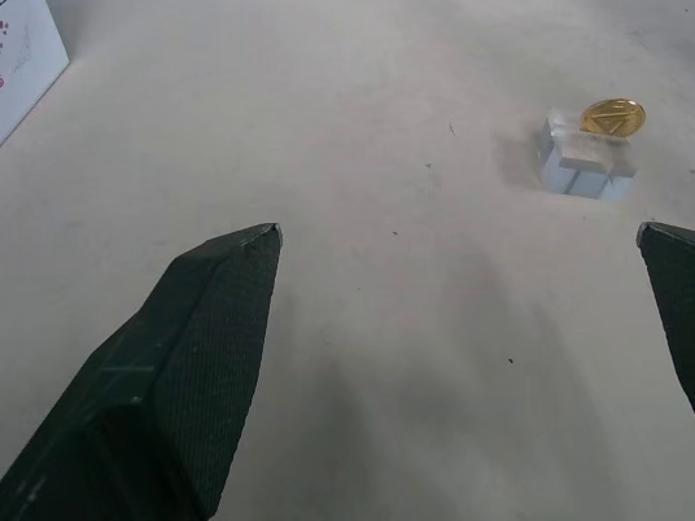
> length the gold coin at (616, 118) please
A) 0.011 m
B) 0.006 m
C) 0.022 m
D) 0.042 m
C)
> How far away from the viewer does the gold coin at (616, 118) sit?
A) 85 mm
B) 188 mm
B)
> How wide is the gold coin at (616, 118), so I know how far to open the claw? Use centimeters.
1.3 cm
